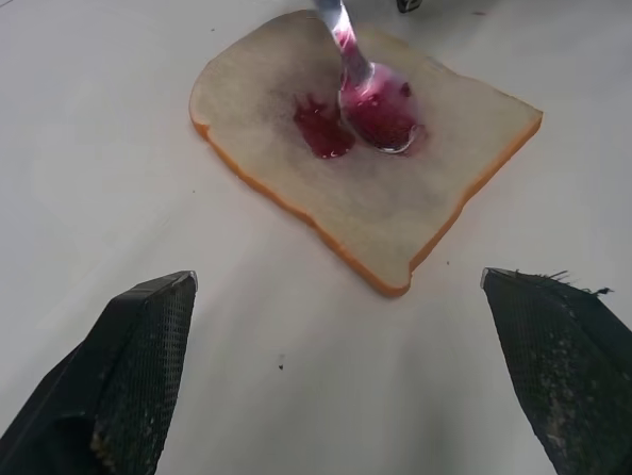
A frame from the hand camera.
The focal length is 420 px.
* **the point at (287, 278) observed depth:** 15.2 centimetres
* **lens-to-spoon seen at (377, 101) distance:** 16.7 centimetres
* **camera range gap the point at (430, 277) over the point at (518, 370):** 6.5 centimetres
* **camera range to the point at (426, 350):** 13.8 centimetres
* **camera proximity the point at (399, 283) vs the point at (101, 334):** the point at (101, 334)
* **measured depth of the point at (349, 463):** 12.1 centimetres
